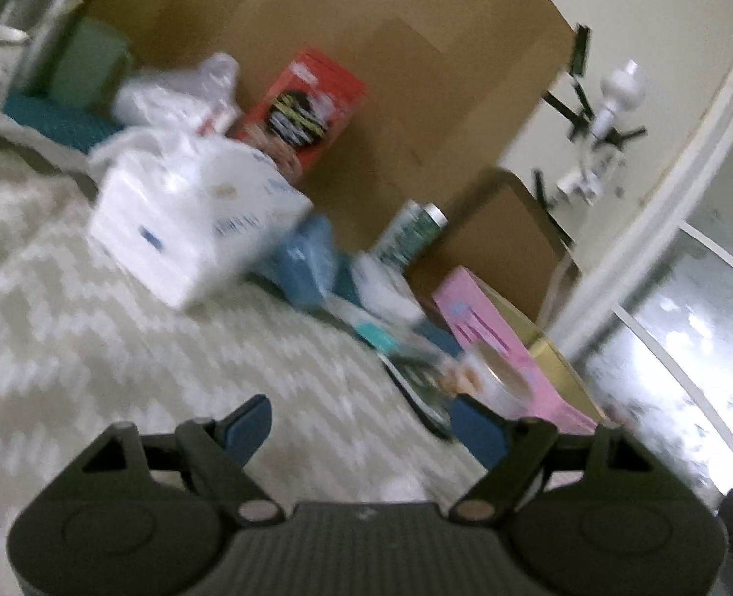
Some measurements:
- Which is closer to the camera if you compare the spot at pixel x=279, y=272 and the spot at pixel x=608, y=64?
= spot at pixel x=279, y=272
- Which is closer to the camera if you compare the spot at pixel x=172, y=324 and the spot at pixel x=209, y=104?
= spot at pixel x=172, y=324
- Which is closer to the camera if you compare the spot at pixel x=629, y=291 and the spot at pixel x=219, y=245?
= spot at pixel x=219, y=245
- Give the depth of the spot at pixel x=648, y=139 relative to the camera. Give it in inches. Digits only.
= 22.2
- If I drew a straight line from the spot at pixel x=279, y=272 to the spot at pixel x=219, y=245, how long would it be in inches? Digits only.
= 3.3
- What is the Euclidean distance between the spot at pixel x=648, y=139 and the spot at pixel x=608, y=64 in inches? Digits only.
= 8.6
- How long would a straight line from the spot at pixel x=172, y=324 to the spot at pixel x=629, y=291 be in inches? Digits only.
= 33.7
